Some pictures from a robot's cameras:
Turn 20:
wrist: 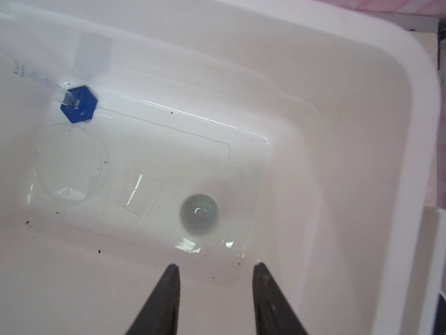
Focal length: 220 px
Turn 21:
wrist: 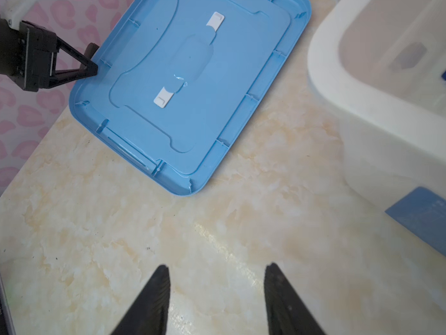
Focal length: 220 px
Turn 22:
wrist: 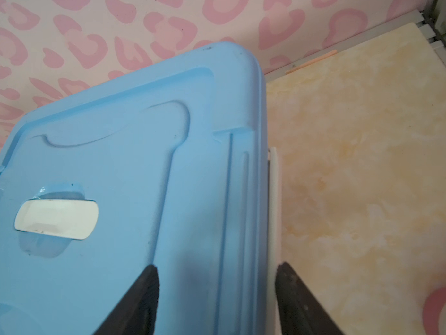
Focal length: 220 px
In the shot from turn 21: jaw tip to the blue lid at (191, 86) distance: 27cm
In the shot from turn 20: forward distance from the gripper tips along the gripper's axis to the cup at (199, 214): 14cm
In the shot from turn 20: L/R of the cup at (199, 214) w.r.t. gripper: left
